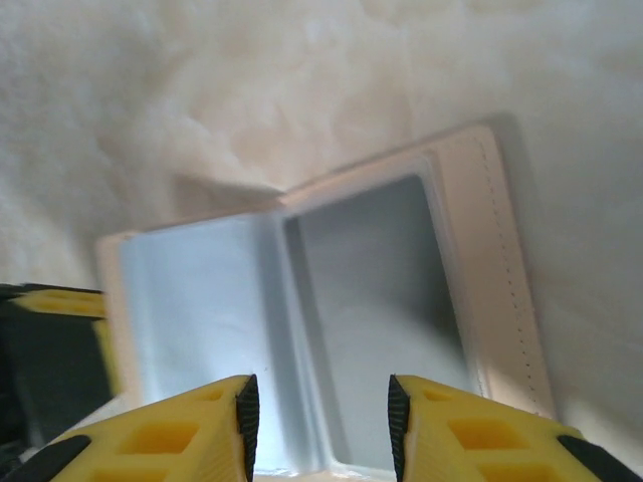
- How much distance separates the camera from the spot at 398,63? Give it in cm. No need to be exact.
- 12 cm
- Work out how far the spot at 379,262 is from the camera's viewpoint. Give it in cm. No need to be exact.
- 13 cm
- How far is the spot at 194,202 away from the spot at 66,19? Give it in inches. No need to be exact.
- 7 in
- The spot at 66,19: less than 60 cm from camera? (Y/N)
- Y
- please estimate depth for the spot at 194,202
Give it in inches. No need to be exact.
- 7 in
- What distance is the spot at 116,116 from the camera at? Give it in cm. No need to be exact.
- 23 cm
